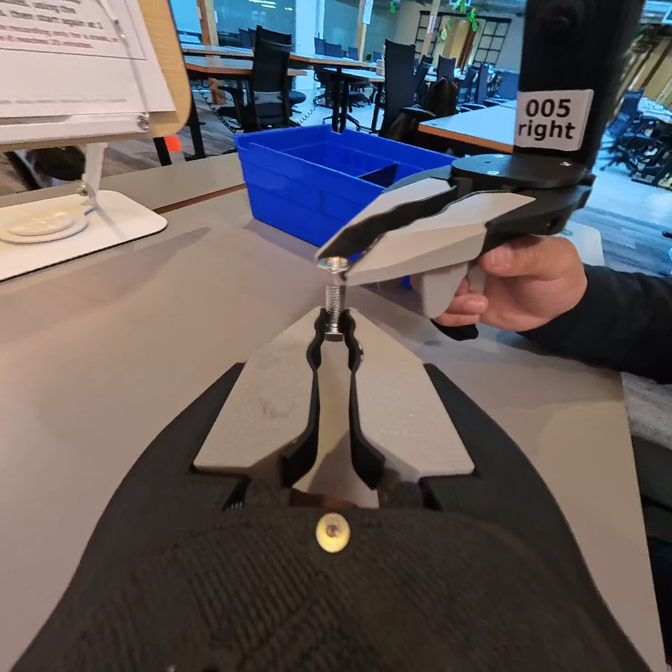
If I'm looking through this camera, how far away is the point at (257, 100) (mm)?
2430 mm

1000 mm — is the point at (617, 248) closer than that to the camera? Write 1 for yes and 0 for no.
0

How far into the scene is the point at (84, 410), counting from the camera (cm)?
19.3 cm

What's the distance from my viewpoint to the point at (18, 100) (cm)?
22.0 cm

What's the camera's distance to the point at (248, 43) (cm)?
413.0 cm

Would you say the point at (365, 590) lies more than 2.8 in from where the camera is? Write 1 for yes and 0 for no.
0

